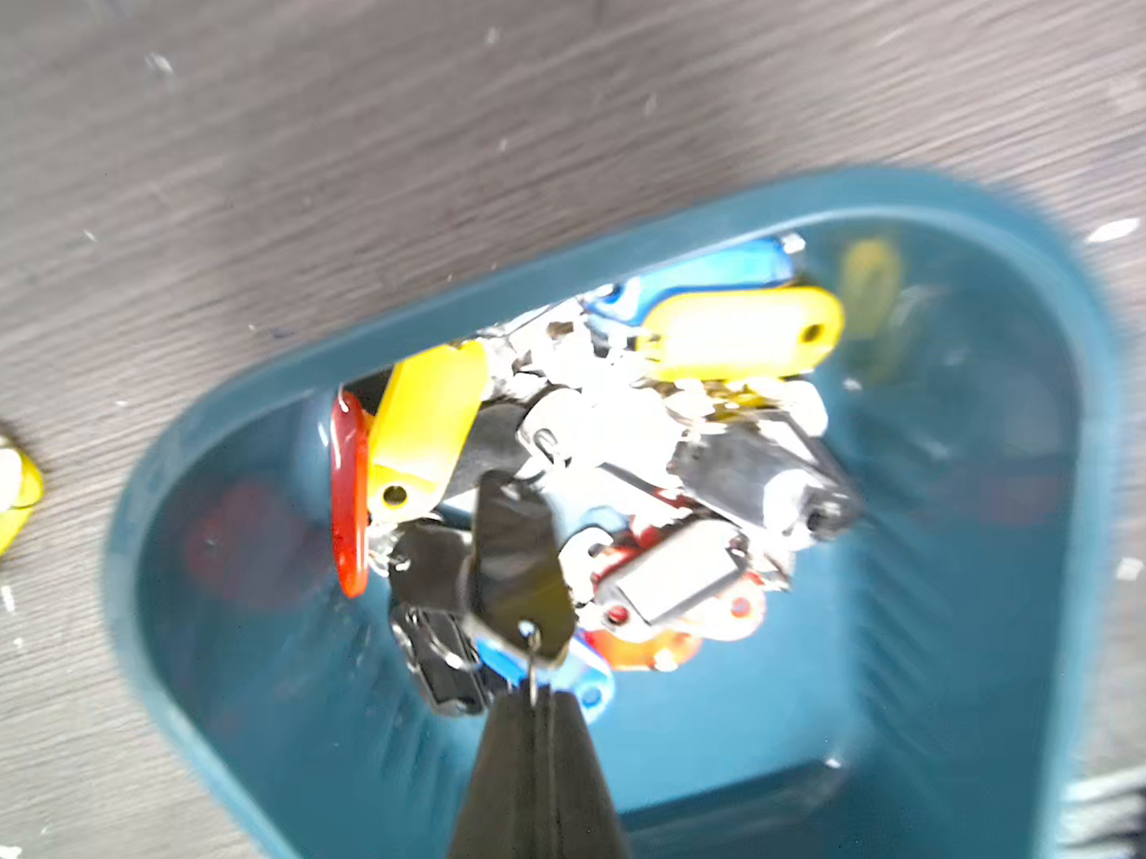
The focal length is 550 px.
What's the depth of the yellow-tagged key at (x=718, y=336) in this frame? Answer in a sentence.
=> From the lens, the yellow-tagged key at (x=718, y=336) is about 12.6 cm away.
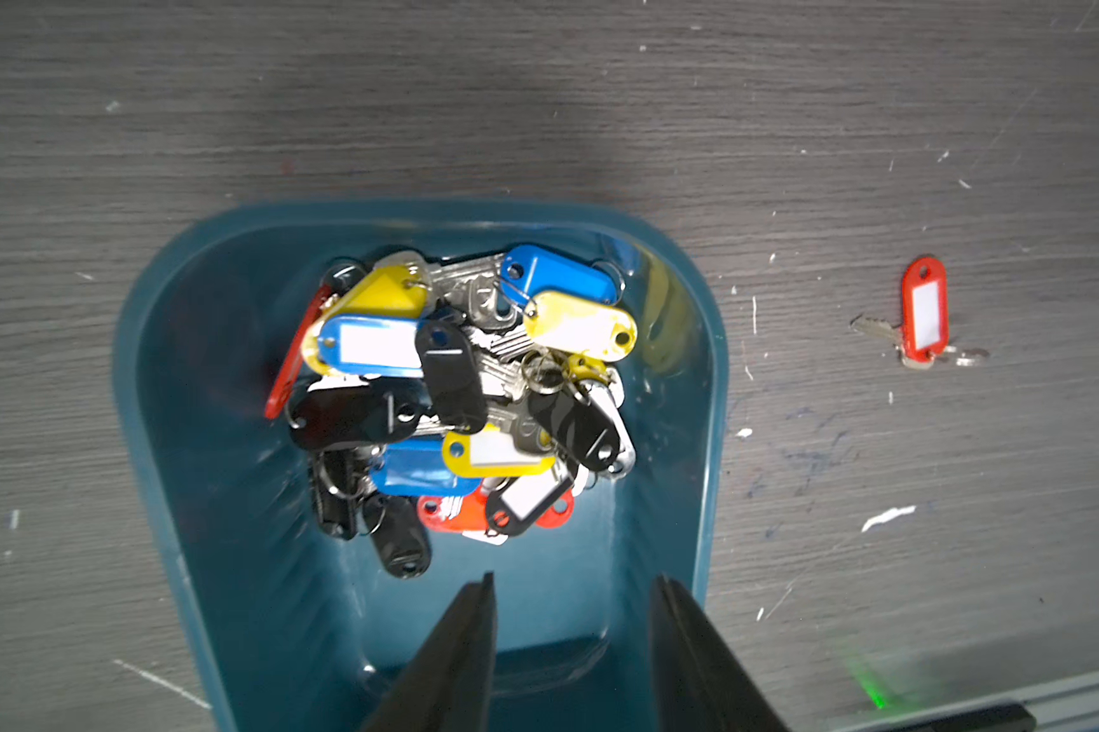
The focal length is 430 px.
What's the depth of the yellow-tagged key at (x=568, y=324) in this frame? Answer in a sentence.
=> From the lens, the yellow-tagged key at (x=568, y=324) is about 16.7 cm away.
